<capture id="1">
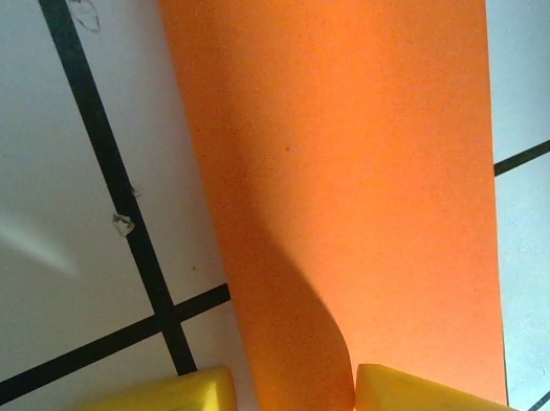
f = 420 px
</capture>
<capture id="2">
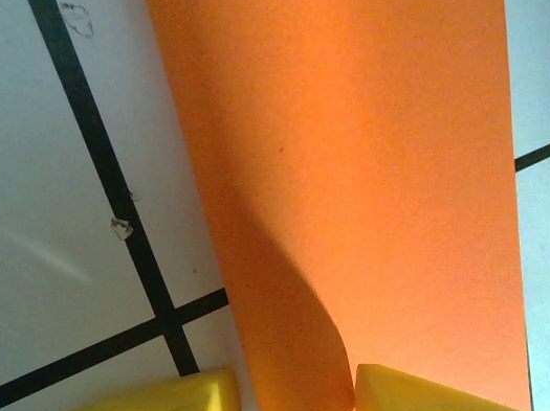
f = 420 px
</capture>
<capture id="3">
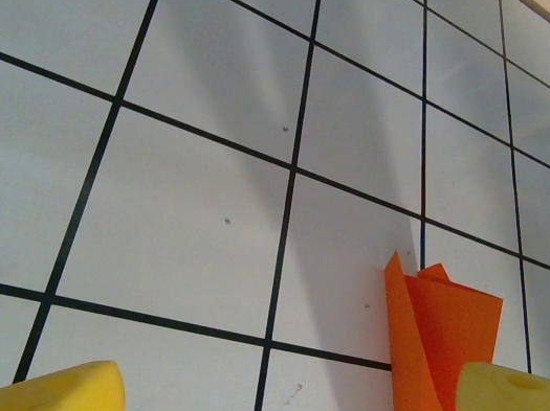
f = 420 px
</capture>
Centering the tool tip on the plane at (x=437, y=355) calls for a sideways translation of 8.6 centimeters to the right.
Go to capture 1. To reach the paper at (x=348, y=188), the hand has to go right.
